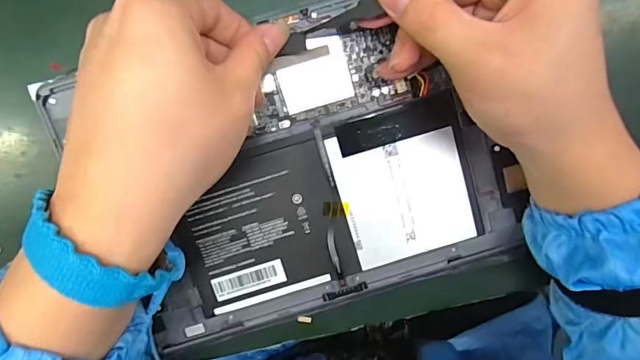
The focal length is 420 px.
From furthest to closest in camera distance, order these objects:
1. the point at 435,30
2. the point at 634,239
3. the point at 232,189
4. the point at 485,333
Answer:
1. the point at 485,333
2. the point at 232,189
3. the point at 634,239
4. the point at 435,30

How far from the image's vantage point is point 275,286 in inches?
9.91

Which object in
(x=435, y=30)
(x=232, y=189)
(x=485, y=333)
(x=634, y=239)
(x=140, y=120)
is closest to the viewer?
(x=140, y=120)

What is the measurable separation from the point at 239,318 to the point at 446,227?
137mm

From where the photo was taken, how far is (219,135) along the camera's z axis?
0.573 ft

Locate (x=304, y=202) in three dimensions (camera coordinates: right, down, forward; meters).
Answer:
(-0.009, 0.013, 0.244)

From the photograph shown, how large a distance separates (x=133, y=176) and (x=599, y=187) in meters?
0.202

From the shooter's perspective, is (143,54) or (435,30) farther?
(435,30)

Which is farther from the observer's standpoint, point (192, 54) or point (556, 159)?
point (556, 159)

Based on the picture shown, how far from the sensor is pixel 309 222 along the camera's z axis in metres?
0.247

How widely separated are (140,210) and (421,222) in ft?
0.523

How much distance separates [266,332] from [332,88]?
0.557ft

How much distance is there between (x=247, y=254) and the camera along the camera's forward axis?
24.8 centimetres

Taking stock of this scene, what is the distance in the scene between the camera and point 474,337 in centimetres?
42.8

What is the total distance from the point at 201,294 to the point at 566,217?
0.674 ft

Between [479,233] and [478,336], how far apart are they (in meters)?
0.226

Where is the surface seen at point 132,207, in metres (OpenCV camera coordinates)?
(-0.069, 0.010, 0.155)

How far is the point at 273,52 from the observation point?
0.696ft

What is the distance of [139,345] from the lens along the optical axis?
205 millimetres

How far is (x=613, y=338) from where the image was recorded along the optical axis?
9.10 inches

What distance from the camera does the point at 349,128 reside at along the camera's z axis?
0.239 m

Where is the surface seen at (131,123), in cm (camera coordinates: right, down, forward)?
(-6.9, -2.1, 15.2)

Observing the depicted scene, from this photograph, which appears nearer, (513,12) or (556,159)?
(513,12)
